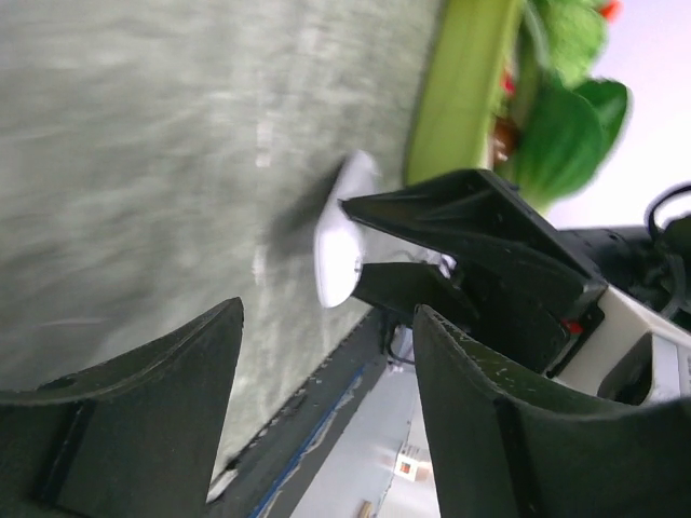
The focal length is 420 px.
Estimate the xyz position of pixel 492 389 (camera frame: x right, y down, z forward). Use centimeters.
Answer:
(2.7, 2.3, 7.6)

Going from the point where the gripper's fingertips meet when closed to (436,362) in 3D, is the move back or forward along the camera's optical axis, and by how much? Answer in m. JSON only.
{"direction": "back", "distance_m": 0.040}

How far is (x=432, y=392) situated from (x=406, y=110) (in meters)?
0.356

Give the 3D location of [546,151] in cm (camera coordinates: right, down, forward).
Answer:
(20.6, -11.2, 42.7)

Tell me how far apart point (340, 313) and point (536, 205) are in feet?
0.891

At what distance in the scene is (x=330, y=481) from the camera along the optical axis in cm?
44.5

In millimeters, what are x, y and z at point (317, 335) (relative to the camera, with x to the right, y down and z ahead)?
(-20, 57, 330)

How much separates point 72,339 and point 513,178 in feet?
1.533

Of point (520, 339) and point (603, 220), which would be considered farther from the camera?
point (603, 220)

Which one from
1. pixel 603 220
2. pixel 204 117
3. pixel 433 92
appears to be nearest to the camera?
pixel 204 117

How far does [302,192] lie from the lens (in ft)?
0.840

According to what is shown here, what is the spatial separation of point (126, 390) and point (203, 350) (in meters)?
0.036

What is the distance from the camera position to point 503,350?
0.231 m

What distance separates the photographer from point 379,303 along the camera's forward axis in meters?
0.243

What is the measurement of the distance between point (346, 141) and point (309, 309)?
0.399 ft

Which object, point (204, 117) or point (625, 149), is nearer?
point (204, 117)

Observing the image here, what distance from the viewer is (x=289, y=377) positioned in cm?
29.7

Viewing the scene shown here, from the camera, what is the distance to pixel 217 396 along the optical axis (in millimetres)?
120

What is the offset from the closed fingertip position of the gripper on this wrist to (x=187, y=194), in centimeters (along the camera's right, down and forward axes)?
(-5.6, -4.4, 1.7)

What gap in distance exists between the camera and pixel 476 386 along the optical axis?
7.9 cm

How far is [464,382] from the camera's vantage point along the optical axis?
0.281 ft

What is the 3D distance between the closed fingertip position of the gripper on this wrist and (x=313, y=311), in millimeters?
163

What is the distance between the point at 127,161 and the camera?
138mm

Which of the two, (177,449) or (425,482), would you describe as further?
(425,482)

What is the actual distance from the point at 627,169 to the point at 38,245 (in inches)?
31.40

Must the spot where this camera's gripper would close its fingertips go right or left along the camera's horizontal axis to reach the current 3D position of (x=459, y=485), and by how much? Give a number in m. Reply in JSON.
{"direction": "right", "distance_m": 0.030}

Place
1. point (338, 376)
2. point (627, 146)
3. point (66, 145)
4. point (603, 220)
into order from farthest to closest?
point (603, 220)
point (627, 146)
point (338, 376)
point (66, 145)
